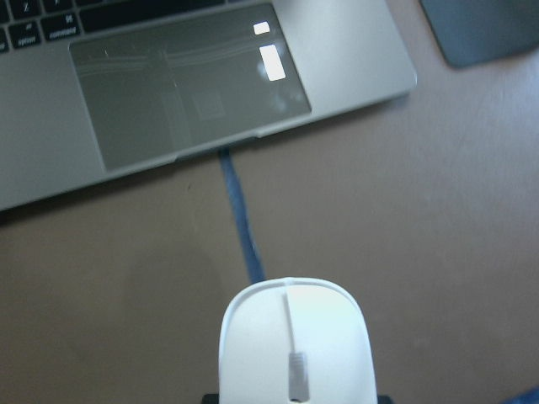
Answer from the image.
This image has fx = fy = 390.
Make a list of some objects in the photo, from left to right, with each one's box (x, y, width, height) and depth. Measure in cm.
silver laptop: [0, 0, 416, 210]; 24.0 cm
dark gray mouse pad: [70, 3, 241, 167]; 25.2 cm
dark gray mouse pad: [420, 0, 119, 67]; 29.6 cm

